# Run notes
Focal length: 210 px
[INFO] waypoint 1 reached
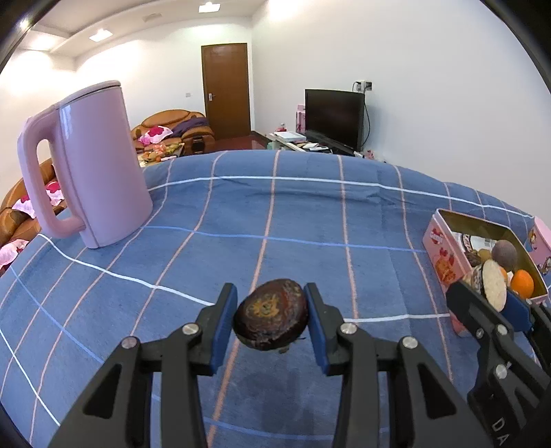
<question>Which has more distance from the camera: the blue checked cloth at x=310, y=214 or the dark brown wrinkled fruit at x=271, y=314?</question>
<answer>That's the blue checked cloth.</answer>
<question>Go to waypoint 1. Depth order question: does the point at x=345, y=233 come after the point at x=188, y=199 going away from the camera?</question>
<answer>no</answer>
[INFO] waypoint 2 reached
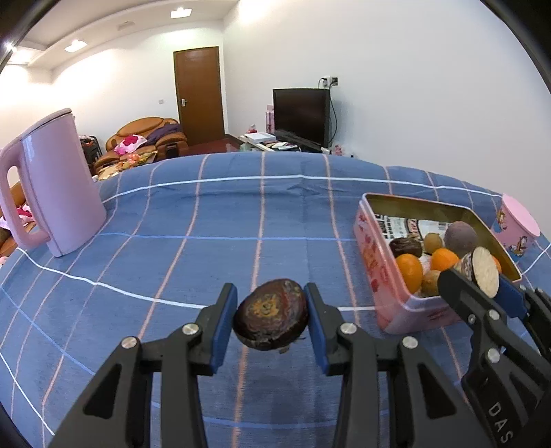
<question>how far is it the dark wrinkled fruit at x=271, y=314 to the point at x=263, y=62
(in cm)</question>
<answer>Best guess: 280.3 centimetres.</answer>
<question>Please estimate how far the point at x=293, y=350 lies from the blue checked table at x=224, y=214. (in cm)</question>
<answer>It comes to 18.6 centimetres.</answer>
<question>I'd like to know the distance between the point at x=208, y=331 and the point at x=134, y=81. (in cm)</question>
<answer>~443.7 centimetres</answer>
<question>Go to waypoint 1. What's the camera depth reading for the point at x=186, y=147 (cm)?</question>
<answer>Roughly 273.4 centimetres.</answer>
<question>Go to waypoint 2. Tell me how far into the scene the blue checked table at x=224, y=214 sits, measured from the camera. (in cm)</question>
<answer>About 26.6 centimetres.</answer>
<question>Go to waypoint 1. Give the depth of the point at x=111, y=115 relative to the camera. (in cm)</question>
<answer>It's roughly 17.4 centimetres from the lens.</answer>
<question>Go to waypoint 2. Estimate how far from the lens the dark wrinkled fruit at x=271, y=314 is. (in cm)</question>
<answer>It's 9.6 centimetres away.</answer>
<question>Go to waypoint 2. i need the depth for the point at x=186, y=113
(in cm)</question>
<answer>About 335.2 centimetres from the camera.</answer>
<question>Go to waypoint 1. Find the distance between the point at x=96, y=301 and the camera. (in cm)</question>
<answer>It's roughly 15.6 centimetres from the lens.</answer>
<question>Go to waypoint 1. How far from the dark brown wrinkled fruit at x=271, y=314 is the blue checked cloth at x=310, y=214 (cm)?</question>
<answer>Around 17.7 centimetres, point to point.</answer>
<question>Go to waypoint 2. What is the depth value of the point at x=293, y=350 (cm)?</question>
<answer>That's 13.6 centimetres.</answer>
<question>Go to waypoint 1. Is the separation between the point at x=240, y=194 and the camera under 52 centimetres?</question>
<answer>yes</answer>
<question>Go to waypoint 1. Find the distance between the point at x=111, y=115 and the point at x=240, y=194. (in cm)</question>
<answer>I'd say 21.1 centimetres.</answer>
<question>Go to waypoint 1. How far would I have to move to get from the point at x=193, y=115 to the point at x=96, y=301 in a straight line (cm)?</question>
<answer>378.7 centimetres</answer>
